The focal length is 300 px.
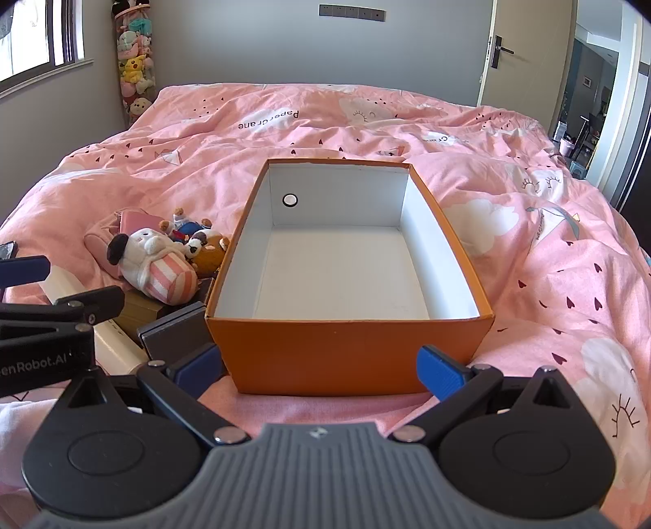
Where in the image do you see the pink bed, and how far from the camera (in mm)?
(549, 252), 325 mm

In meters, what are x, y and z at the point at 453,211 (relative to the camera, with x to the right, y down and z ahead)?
(0.202, -0.096, 0.425)

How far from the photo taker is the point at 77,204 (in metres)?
0.345

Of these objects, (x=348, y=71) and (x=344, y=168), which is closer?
(x=344, y=168)

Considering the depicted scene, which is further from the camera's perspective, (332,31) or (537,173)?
(332,31)

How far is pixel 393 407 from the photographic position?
25.7cm

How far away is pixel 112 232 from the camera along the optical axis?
0.364 meters

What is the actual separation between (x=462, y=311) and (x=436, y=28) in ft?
7.109

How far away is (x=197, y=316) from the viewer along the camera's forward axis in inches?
10.57

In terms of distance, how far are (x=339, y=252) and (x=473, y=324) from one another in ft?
0.861

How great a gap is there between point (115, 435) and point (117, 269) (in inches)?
15.39

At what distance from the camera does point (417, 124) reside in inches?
36.08

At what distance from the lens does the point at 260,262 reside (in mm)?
399

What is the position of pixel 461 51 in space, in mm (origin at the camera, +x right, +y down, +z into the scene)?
(975, -1551, 1524)

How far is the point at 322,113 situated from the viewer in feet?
2.642

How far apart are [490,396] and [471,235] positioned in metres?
0.366

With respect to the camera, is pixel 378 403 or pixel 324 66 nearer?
pixel 378 403

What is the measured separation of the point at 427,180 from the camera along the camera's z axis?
1.620 feet
